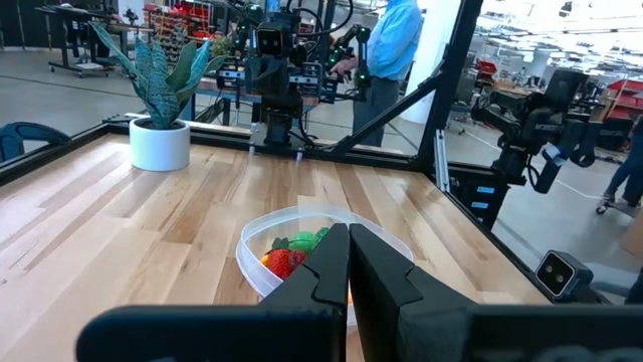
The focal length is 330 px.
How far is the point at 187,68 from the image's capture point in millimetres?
527

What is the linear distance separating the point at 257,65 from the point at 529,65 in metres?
3.994

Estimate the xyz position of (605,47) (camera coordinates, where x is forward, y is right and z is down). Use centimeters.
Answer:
(322.6, 281.7, -136.5)

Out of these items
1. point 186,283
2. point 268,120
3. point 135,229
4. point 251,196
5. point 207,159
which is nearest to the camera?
point 186,283

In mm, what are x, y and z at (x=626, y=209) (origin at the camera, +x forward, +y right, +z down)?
(3311, 3110, 263)

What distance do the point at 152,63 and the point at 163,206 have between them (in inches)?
9.33

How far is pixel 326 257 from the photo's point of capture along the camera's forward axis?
7.7 cm

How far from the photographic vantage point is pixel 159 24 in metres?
3.866

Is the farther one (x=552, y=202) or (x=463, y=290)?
(x=552, y=202)

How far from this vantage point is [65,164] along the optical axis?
52.3cm

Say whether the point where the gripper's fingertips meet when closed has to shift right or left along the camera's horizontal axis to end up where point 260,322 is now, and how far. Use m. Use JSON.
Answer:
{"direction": "left", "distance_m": 0.017}

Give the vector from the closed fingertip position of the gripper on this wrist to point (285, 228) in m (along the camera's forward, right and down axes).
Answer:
(0.342, -0.063, 0.043)

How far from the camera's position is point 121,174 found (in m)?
0.523

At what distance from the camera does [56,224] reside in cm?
37.9

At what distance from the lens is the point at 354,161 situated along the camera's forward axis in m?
0.770

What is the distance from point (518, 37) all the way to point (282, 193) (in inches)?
161.68

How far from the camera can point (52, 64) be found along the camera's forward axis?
4.289 m

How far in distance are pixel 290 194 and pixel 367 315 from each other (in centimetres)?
49.2

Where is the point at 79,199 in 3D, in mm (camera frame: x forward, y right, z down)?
(435, -330, 21)

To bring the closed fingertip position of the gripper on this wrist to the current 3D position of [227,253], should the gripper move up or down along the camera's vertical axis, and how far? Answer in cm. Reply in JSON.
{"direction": "down", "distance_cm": 6.4}

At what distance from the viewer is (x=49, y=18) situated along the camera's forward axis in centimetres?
401.0

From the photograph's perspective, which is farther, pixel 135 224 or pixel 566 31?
pixel 566 31

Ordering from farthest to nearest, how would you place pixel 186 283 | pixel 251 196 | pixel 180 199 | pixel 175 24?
pixel 175 24, pixel 251 196, pixel 180 199, pixel 186 283

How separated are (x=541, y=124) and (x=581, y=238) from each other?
8.309ft

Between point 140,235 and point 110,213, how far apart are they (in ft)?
0.225

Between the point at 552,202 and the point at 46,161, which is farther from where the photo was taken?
the point at 552,202

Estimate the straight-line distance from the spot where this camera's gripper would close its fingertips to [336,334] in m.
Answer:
0.075
